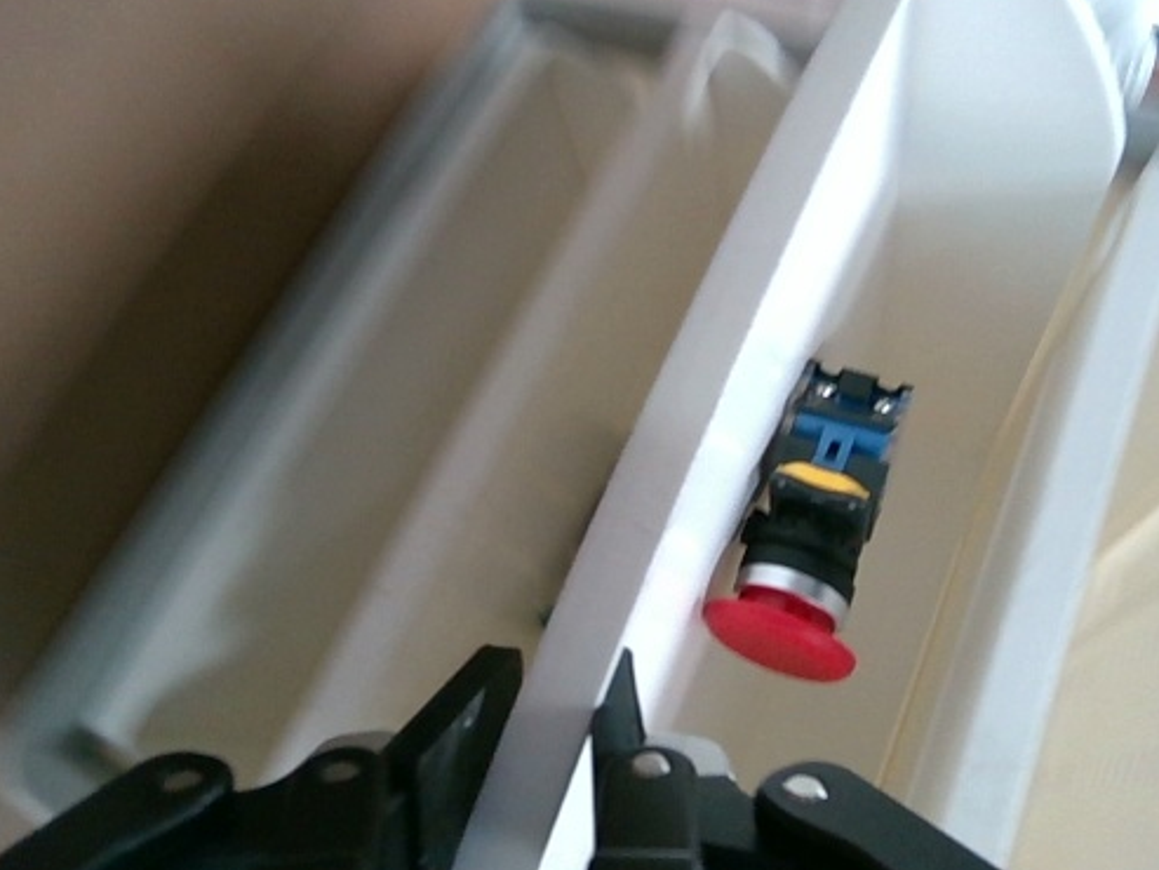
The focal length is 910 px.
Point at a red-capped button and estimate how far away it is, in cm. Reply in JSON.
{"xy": [781, 633], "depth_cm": 20.9}
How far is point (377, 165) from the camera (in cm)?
29.0
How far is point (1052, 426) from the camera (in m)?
0.227
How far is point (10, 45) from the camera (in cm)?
18.0
